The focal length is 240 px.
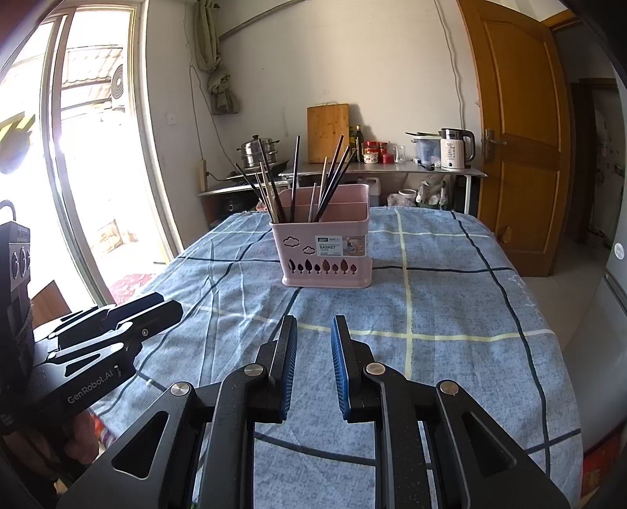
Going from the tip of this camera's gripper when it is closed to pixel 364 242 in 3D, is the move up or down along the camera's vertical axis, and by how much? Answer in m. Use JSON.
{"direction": "up", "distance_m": 0.066}

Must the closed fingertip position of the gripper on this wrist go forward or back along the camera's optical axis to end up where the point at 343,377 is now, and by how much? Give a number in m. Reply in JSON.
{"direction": "back", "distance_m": 0.052}

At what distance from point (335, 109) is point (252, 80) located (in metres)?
0.734

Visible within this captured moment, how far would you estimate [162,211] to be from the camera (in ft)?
4.448

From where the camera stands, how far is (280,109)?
61.38 inches

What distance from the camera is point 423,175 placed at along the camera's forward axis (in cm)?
150.0

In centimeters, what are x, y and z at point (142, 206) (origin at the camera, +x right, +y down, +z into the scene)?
(-118.4, -39.5, 135.3)

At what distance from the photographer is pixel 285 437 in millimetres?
181

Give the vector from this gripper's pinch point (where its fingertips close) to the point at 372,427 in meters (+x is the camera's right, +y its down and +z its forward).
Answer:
(0.054, 0.113, 0.048)

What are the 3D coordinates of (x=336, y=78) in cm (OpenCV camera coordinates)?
(17.3, -131.1, 134.1)

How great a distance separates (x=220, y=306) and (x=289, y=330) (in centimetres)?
29.5

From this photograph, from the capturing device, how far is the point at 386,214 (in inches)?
24.05

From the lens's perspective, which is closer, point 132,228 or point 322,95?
point 322,95

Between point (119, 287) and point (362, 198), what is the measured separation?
2.556m

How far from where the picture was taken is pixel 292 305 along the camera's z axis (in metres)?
0.351

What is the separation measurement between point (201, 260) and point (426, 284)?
0.473 metres

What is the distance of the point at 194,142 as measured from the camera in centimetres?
140.5

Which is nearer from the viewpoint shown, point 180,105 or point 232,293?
point 232,293

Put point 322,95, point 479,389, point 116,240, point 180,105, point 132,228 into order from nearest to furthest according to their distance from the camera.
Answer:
point 479,389
point 180,105
point 322,95
point 132,228
point 116,240

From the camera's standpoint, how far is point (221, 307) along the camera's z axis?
1.190 ft

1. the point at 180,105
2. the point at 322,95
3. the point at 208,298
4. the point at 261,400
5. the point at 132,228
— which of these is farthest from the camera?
the point at 132,228

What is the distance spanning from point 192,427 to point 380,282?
34.9 centimetres

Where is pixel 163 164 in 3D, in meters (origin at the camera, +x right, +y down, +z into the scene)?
(-0.940, -0.627, 1.230)

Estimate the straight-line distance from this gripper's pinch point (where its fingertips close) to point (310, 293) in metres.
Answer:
0.238

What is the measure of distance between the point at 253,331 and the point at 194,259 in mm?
316

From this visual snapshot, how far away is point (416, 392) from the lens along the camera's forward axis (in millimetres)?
69
